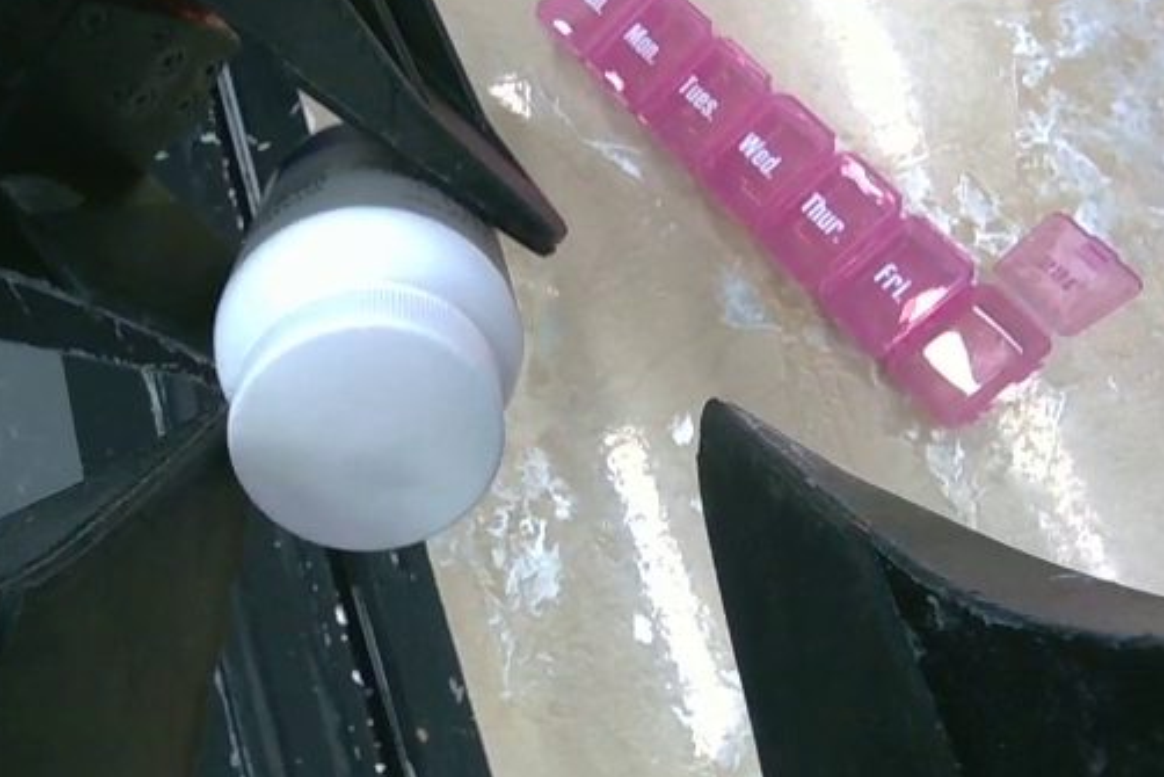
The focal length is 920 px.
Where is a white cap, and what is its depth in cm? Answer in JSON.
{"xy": [369, 404], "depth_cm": 12.6}
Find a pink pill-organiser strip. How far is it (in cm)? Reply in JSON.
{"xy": [803, 184], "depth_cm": 28.7}
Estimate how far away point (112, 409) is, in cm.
40.3
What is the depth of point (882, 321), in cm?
27.4
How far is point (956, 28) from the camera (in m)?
0.295
